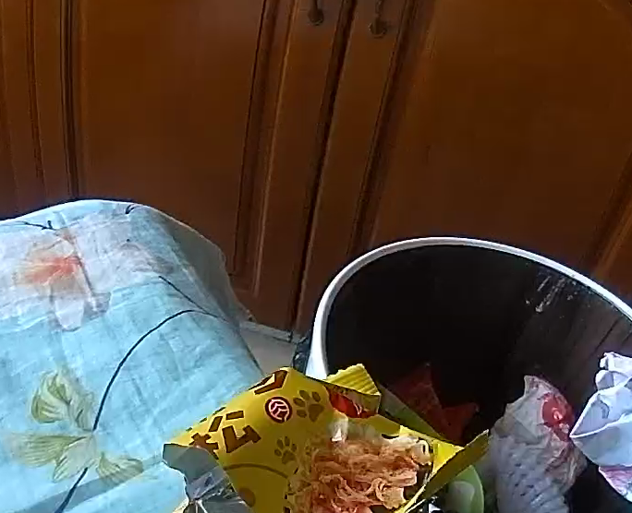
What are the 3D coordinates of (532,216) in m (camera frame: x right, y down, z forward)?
(0.261, -0.057, 0.670)

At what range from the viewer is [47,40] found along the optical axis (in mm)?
714

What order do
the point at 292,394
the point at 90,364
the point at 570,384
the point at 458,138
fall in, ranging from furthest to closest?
1. the point at 458,138
2. the point at 570,384
3. the point at 90,364
4. the point at 292,394

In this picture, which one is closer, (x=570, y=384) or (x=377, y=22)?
(x=570, y=384)

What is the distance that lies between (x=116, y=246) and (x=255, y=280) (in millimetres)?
542

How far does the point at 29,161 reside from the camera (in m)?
0.839

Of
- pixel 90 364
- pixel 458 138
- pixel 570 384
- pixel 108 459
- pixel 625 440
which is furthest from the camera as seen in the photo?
pixel 458 138

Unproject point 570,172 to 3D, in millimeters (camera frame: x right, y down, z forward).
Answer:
(293, -110, 626)

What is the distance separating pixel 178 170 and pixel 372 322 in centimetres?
54.8

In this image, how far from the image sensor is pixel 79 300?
0.268 m

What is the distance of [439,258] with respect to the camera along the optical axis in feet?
1.040

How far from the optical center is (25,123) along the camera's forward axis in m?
0.801

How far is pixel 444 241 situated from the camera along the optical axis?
317 mm

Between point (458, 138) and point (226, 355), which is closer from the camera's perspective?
point (226, 355)

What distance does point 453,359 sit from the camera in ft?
1.123

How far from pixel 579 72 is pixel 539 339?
14.95 inches

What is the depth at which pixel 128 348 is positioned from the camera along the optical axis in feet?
0.805

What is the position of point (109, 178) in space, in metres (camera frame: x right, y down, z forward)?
(-0.305, -0.126, 0.817)

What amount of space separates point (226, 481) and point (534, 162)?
0.614m

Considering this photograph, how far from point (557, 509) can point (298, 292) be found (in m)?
0.613

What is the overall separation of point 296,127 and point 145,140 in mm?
220

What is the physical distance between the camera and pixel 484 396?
351 millimetres

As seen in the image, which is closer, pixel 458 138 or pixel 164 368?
pixel 164 368
